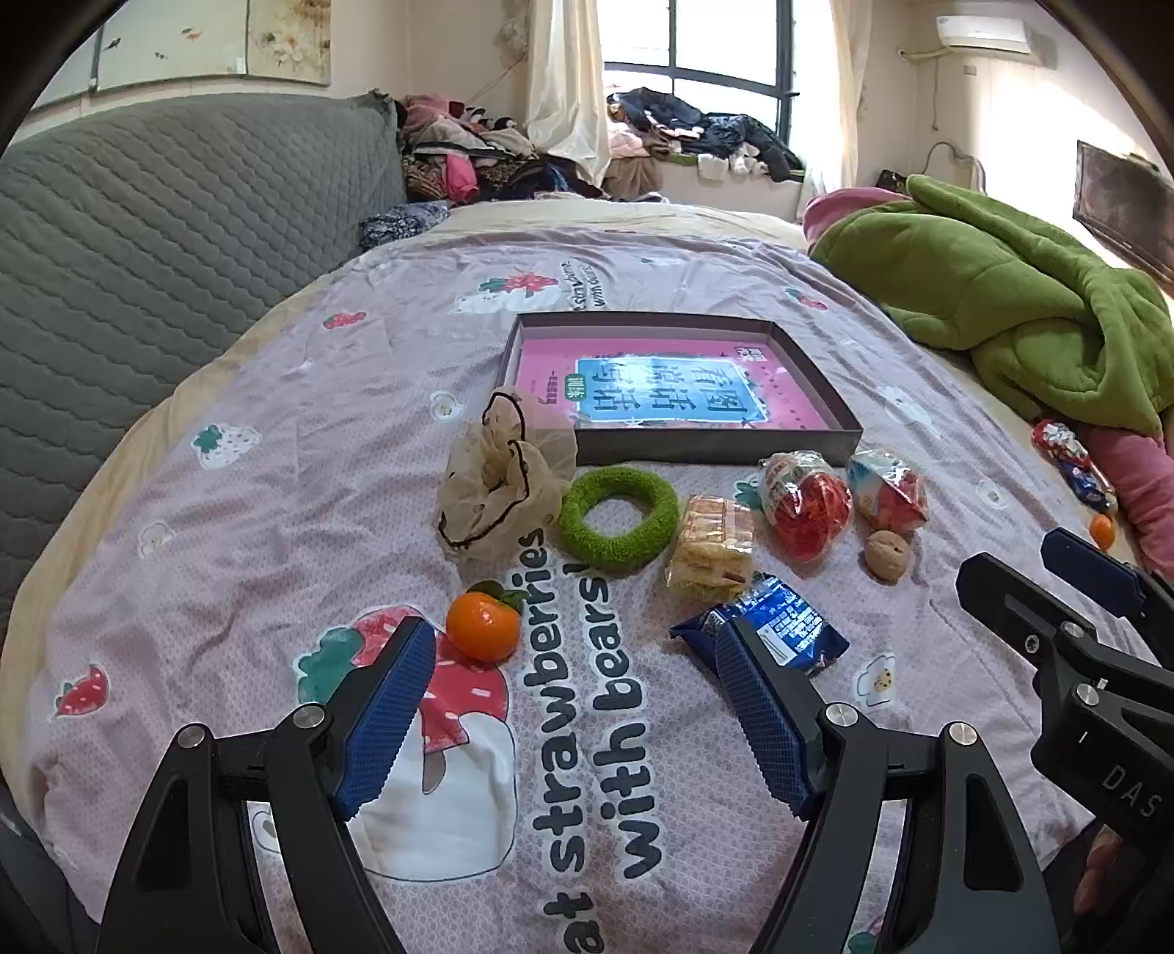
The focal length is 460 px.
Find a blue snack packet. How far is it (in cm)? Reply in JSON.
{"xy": [778, 621], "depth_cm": 19.4}
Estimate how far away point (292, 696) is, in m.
0.184
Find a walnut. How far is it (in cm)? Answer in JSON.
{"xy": [888, 555], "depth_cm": 23.6}
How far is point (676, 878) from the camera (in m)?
0.132
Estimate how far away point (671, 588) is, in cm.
21.1
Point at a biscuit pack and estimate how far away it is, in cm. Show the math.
Location: (712, 551)
Opposite edges: (676, 536), (754, 562)
Apparent size = √((754 − 676)² + (562 − 536)²) = 82 px
Physical size ≈ 3.9 cm
Distance = focal length × physical size / apparent size = 460 × 3.9 / 82 = 21.9 cm
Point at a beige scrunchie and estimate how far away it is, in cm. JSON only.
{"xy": [496, 489], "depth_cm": 27.5}
